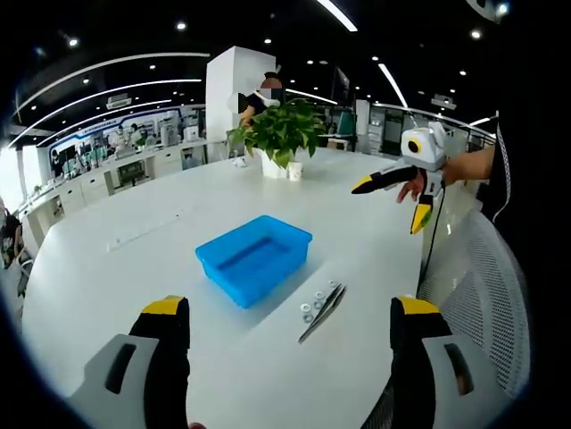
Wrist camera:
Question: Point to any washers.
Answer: (308,307)

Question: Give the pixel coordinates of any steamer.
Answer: The camera can't see the steamer from here.

